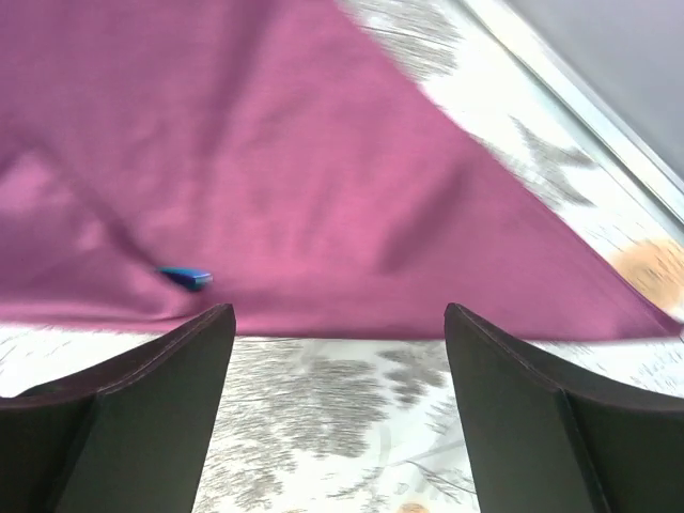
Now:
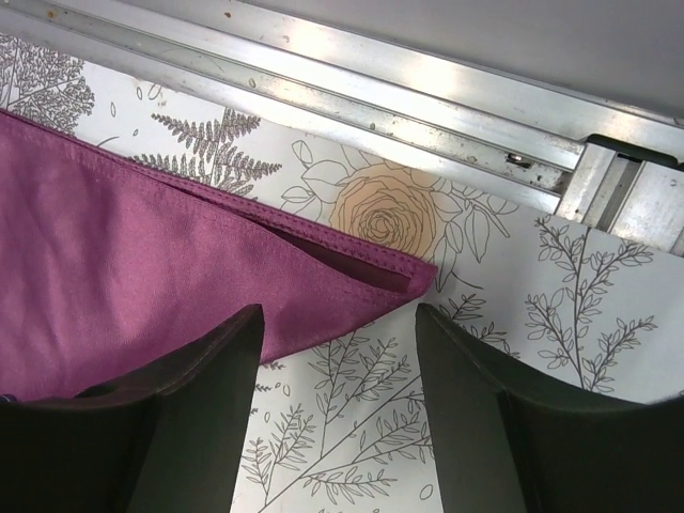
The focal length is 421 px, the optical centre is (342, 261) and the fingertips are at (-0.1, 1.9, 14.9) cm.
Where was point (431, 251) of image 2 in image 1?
[673, 310]
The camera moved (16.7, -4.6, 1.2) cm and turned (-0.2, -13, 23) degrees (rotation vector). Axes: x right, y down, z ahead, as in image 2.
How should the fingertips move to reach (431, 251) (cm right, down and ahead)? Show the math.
In image 1: (673, 310)
Lens distortion: small
Without the rotation = (673, 310) rotated by (0.2, 13, -23) degrees = (853, 132)
Parallax in x = 853 - 431 = 422 px
Pixels from centre = 853 - 342 = 511 px
Depth = (focal length * move right - pixels from centre * move ahead) / parallax = (421 * 16.7 - 511 * 1.2) / 422 = (7030.7 - 613.2) / 422 = 6417.5 / 422 = 15.2 cm
Right of the camera = (x - centre x) * depth / focal length = (431 - 342) * 15.2 / 421 = 3.2 cm
Down from the camera = (y - centre y) * depth / focal length = (251 - 261) * 15.2 / 421 = -0.4 cm
Offset = (right, down, depth) - fingertips = (3.2, -0.4, 15.2) - (-0.1, 1.9, 14.9) = (3.3, -2.3, 0.3) cm
Between the fingers? no
